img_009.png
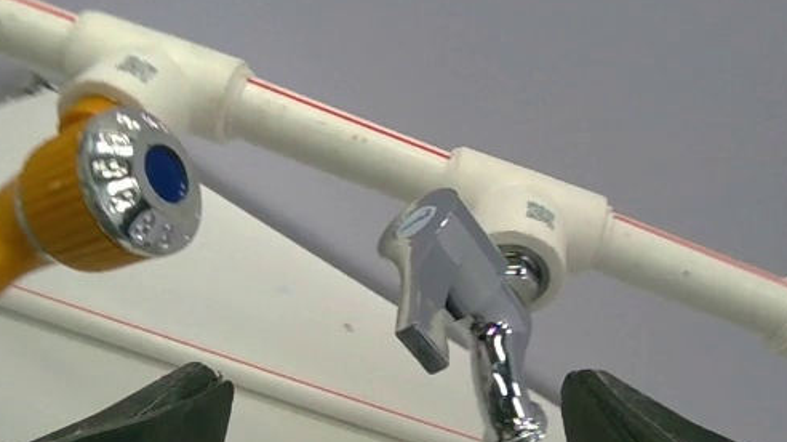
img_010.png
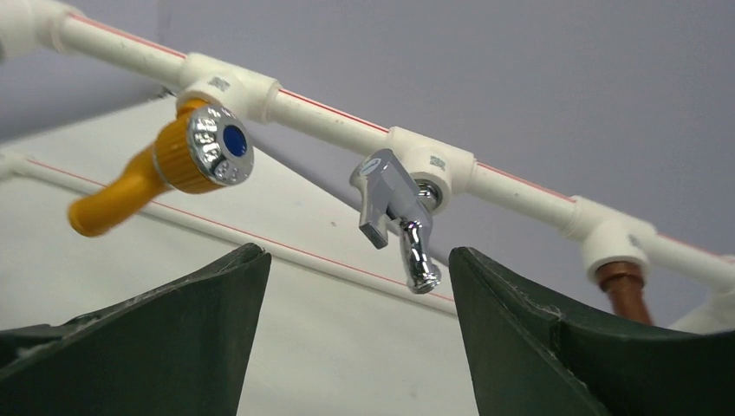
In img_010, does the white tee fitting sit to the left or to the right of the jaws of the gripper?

left

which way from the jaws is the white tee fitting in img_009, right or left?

left

